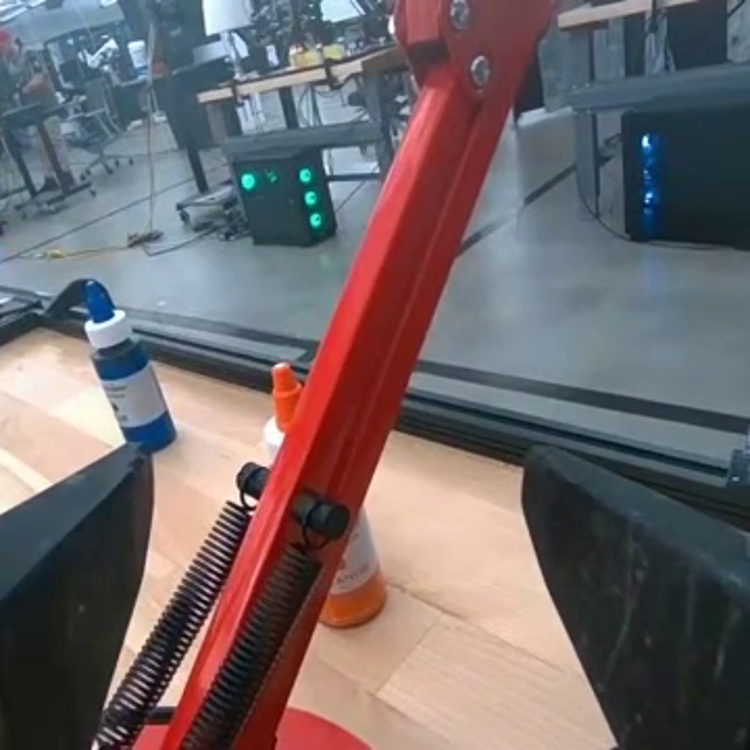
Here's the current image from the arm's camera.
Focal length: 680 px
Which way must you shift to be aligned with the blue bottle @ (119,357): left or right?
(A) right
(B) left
B
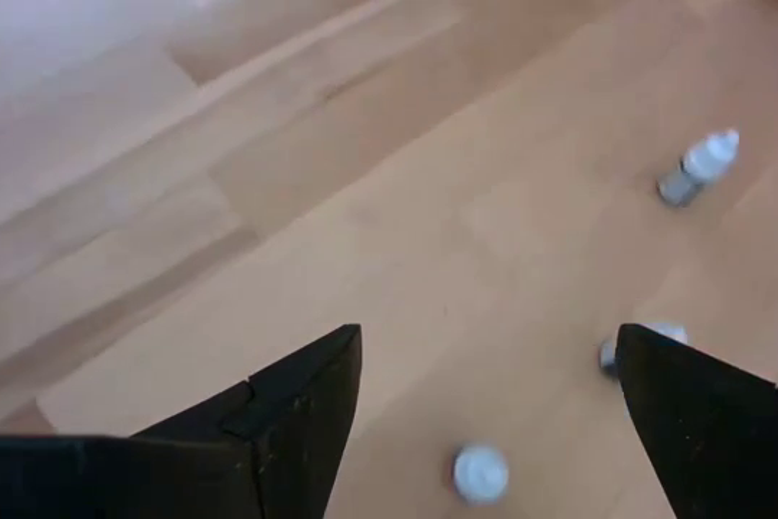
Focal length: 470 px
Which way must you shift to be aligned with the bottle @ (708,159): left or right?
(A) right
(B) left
A
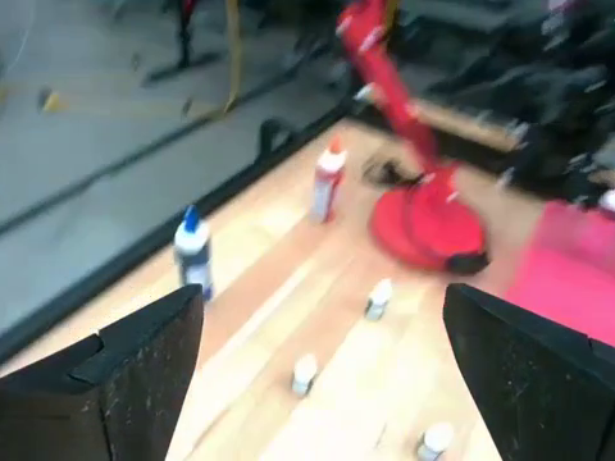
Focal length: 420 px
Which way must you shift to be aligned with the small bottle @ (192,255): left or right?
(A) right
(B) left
B
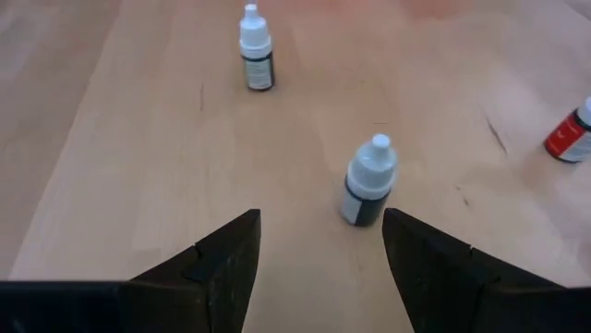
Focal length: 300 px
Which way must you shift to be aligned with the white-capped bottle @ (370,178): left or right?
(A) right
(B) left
A
